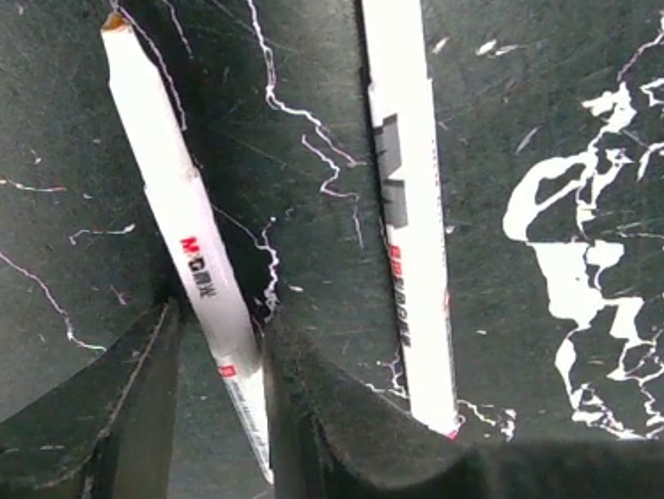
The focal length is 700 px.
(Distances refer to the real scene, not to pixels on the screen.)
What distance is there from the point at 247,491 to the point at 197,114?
4.72 inches

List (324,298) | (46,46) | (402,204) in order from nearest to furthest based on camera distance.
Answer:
1. (46,46)
2. (402,204)
3. (324,298)

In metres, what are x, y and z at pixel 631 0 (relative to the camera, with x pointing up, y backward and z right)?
(0.040, -0.117, 0.047)

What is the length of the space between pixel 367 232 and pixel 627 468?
10.5 cm

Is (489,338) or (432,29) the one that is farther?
(489,338)

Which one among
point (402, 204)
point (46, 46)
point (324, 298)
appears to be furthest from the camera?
point (324, 298)

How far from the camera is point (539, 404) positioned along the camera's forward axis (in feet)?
0.62

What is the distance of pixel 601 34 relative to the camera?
4.73 inches

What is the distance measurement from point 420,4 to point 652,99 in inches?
1.91

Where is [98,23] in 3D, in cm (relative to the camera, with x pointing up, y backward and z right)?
(3.5, -10.2, -3.6)

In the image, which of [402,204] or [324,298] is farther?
[324,298]

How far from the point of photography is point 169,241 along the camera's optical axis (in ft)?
0.41

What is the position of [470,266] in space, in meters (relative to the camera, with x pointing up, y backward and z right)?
(-0.003, -0.151, 0.028)

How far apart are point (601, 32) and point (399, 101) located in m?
0.04

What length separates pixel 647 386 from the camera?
0.19 metres

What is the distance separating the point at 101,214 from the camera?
0.13m

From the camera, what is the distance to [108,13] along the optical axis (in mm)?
101

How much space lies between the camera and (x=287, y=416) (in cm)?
8.4

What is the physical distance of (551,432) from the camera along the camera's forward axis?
0.20 meters

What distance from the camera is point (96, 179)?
0.12m

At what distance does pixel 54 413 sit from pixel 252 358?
7.0 cm

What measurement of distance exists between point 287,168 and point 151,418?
54 millimetres

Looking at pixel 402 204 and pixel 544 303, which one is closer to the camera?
pixel 402 204
